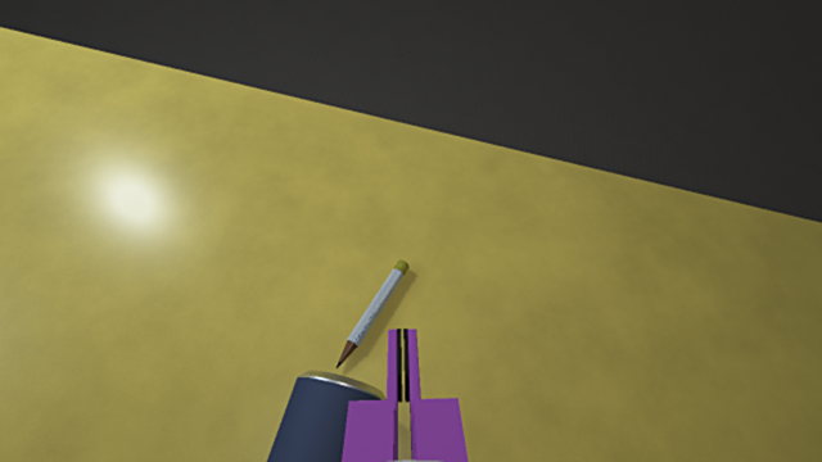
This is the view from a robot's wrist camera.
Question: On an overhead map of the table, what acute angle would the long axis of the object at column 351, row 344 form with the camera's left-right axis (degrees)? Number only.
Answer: 60

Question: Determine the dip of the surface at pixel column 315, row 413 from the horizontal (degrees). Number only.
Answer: 18

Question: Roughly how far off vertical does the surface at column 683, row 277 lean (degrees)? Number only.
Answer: 90

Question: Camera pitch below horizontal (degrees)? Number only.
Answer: 61

